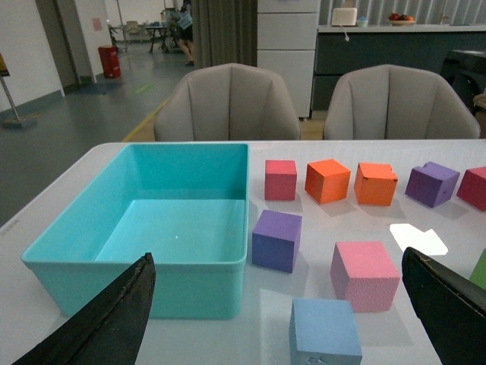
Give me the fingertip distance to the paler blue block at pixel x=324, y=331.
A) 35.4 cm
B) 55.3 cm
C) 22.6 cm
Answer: C) 22.6 cm
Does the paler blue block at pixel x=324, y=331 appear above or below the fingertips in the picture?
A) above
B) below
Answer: B) below
